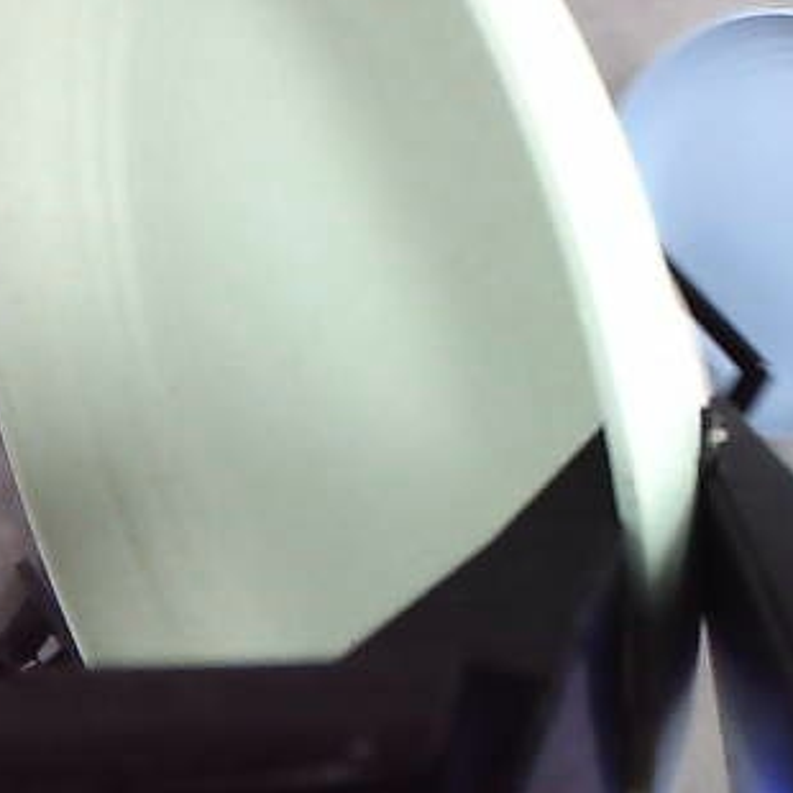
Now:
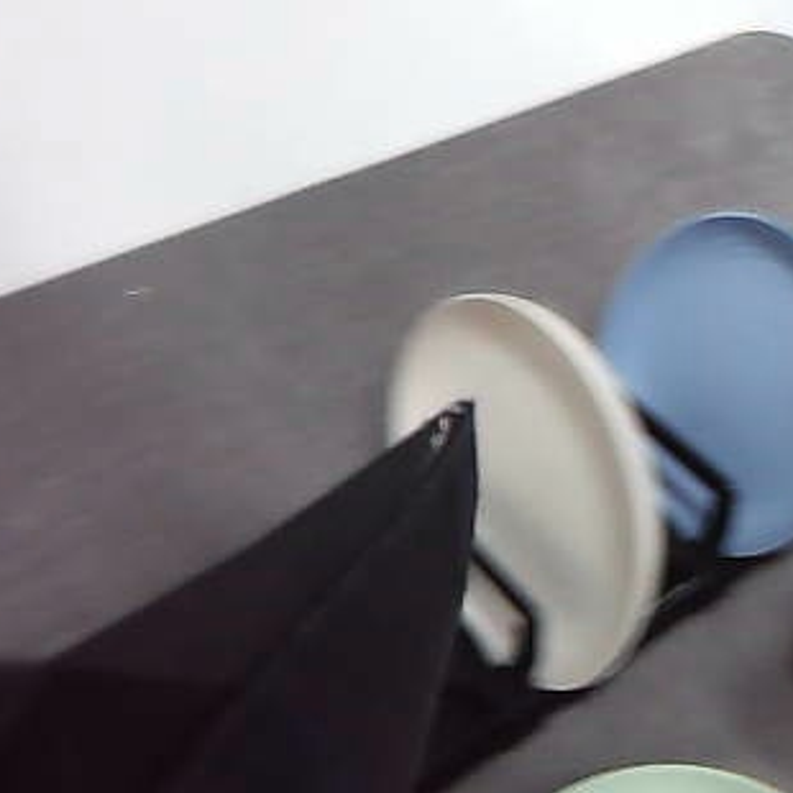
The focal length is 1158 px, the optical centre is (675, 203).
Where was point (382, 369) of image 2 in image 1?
hidden
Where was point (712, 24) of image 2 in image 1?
out of view
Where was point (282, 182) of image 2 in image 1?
out of view
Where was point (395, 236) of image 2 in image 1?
out of view
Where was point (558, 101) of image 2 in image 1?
out of view
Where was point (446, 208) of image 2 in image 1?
out of view
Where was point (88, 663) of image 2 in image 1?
on the gripper
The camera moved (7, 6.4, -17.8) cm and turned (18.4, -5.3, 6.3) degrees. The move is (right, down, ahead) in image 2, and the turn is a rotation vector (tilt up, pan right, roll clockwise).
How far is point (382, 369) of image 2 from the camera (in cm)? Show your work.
Same point in image 1: hidden, so can't triangulate
Depth by eye ≈ 80.8 cm
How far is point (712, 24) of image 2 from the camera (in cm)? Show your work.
Same point in image 1: out of view, so can't triangulate
Depth by eye ≈ 124.1 cm
